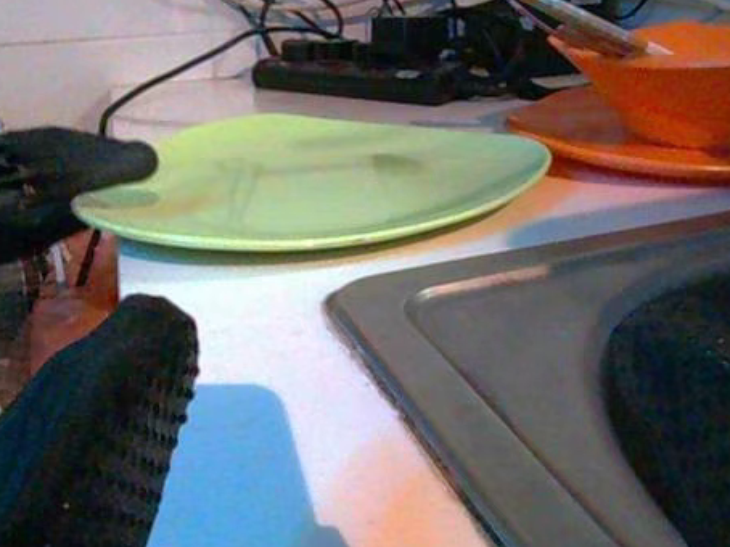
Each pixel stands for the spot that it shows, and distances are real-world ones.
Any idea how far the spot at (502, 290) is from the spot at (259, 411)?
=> The distance is about 3.6 inches.
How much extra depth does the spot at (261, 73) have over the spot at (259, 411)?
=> Roughly 19.7 inches.
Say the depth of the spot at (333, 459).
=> The camera is 6.0 inches from the spot at (333, 459).
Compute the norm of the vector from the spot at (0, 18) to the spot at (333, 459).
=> Roughly 29.3 inches.
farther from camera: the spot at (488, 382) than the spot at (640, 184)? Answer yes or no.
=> no
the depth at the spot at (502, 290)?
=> Approximately 8.6 inches.
